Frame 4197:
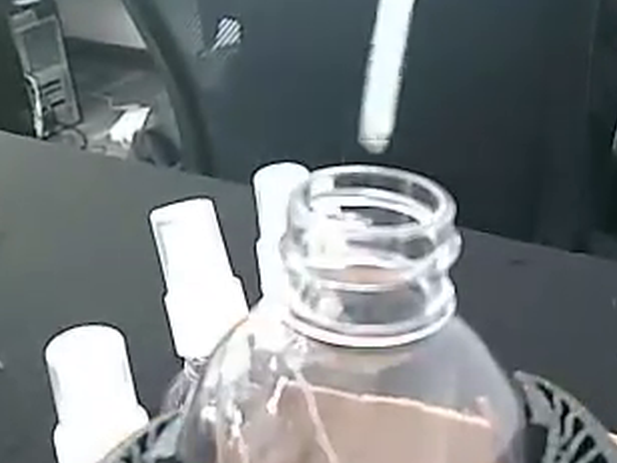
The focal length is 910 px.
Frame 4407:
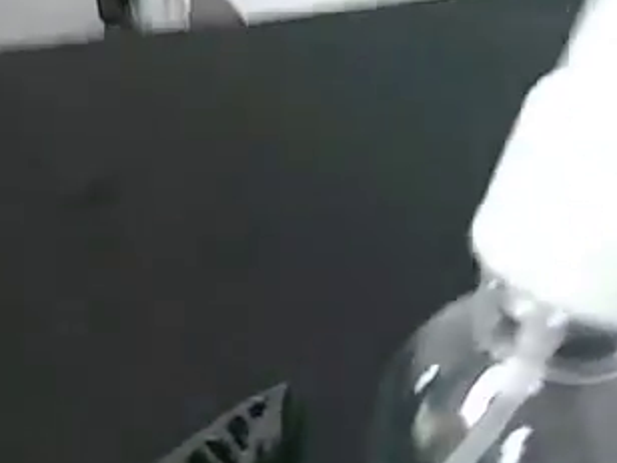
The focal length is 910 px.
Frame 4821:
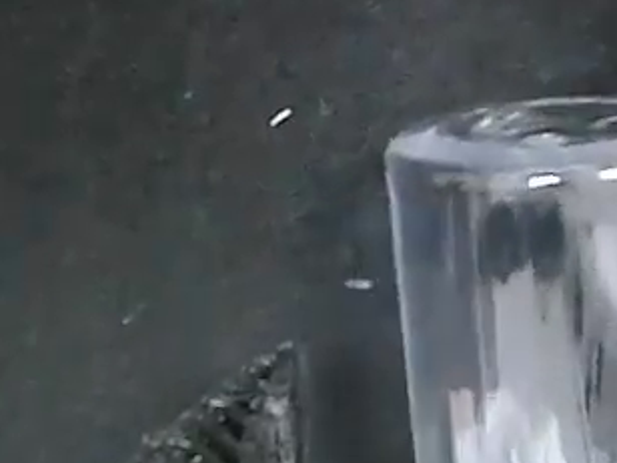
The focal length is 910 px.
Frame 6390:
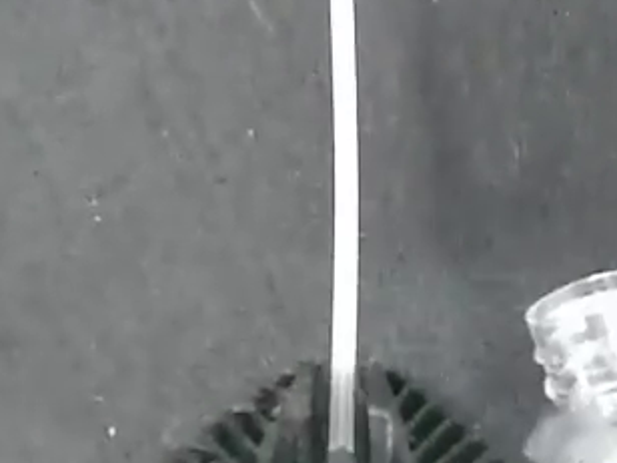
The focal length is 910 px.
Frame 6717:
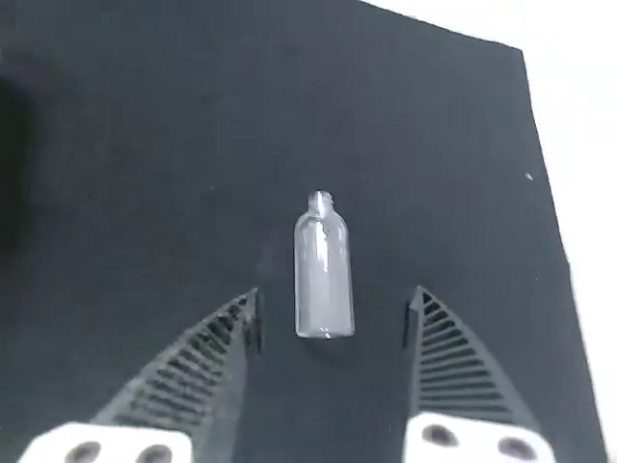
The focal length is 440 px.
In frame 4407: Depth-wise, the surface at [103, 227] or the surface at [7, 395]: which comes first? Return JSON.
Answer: {"value": "surface at [7, 395]"}
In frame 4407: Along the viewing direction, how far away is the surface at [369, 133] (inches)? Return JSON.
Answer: {"value_in": 12.8}
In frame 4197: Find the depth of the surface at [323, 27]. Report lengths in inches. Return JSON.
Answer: {"value_in": 29.5}
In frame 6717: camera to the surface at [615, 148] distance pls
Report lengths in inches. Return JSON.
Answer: {"value_in": 18.4}
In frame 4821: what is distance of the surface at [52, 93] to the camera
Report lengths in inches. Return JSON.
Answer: {"value_in": 5.3}
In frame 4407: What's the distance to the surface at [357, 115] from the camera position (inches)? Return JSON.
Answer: {"value_in": 13.1}
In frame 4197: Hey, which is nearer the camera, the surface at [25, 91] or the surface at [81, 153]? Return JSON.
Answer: {"value": "surface at [81, 153]"}
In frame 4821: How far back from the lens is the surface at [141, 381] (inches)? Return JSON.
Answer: {"value_in": 5.8}
